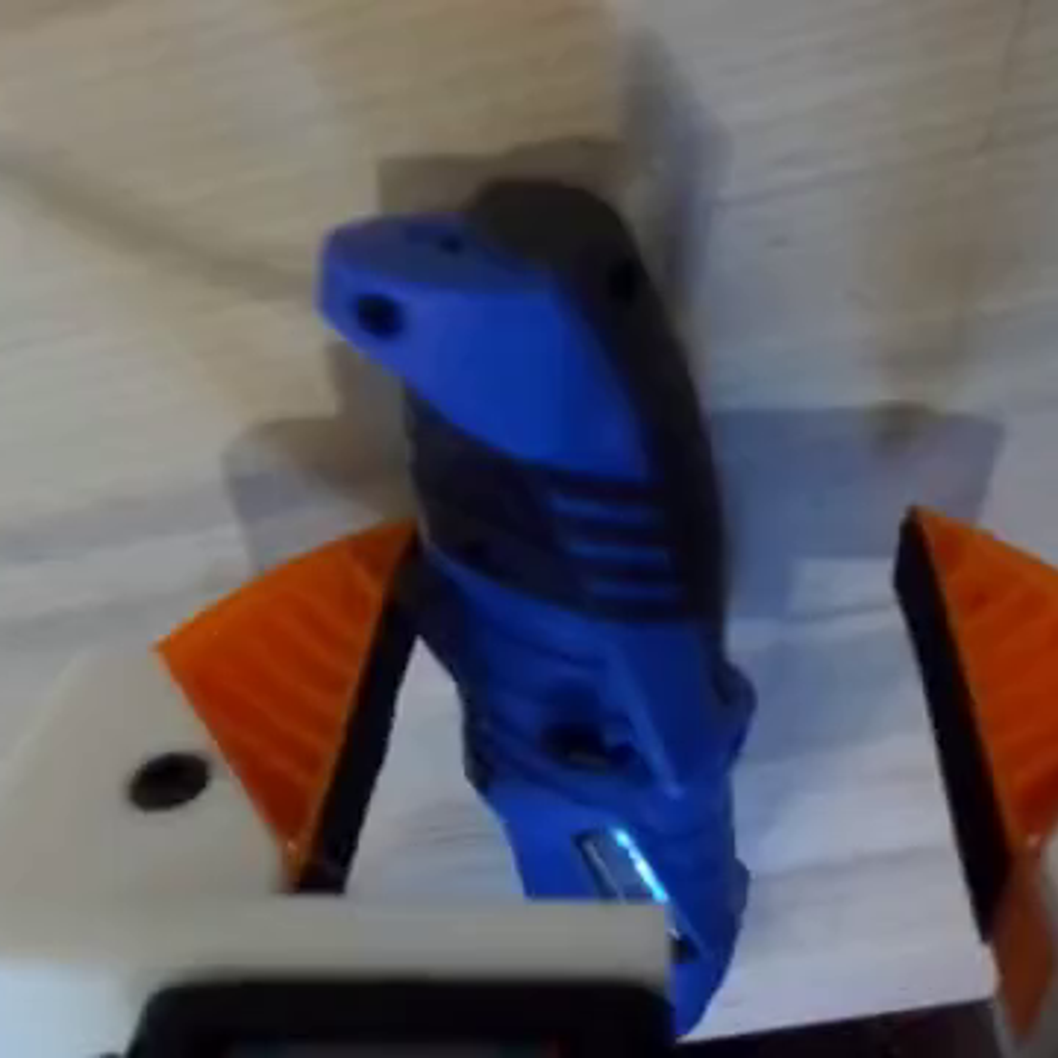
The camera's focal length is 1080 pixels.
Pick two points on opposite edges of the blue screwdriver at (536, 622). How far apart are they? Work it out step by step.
Actual size: about 5.7 cm
Edges: (436, 653), (723, 566)
Size in the image = sqrt((723 - 436)^2 + (653 - 566)^2) = 300 px
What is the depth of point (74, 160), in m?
0.17
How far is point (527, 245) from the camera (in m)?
0.17
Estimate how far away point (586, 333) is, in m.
0.17
